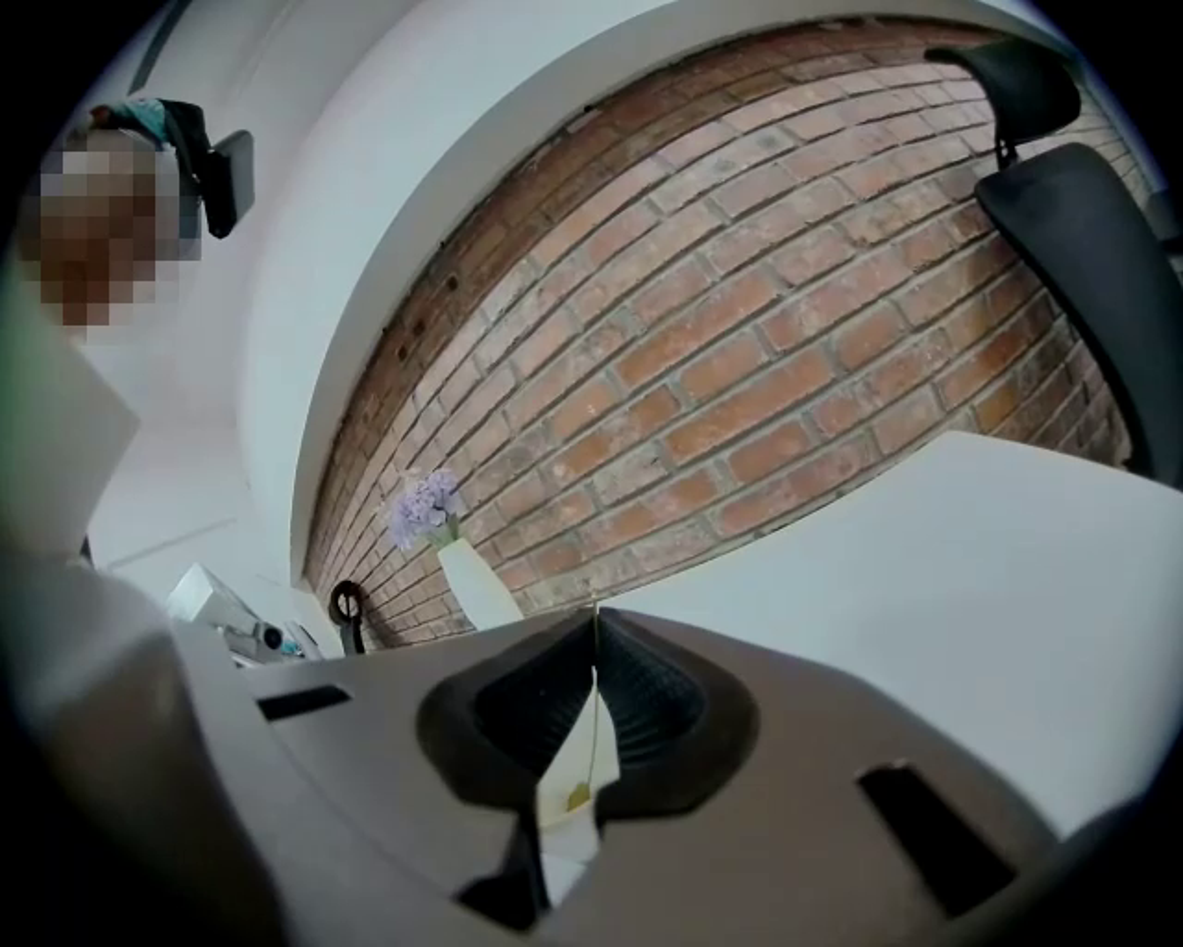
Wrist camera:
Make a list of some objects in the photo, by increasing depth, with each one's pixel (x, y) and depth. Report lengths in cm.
purple flower: [429, 505]; 35.2 cm
white vase: [477, 590]; 38.8 cm

